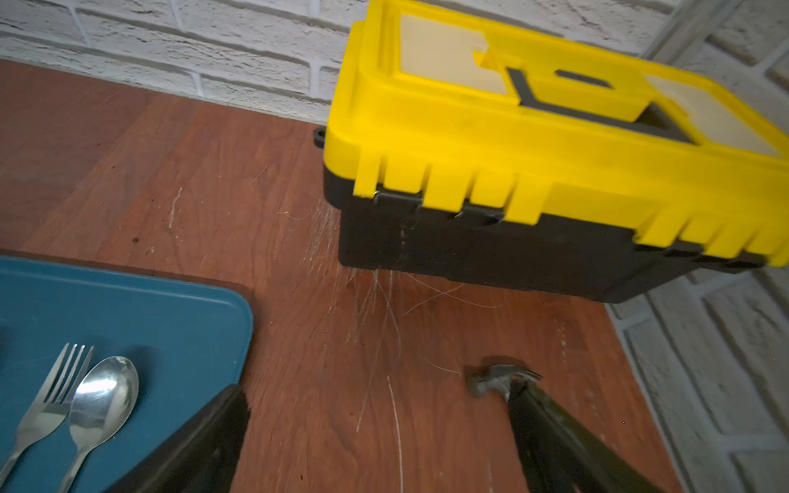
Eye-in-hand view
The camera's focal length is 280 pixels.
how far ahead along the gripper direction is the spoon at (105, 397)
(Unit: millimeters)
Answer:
about 55 millimeters
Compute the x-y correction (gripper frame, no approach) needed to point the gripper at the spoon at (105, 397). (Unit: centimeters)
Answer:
left 18.4 centimeters, then down 7.7 centimeters
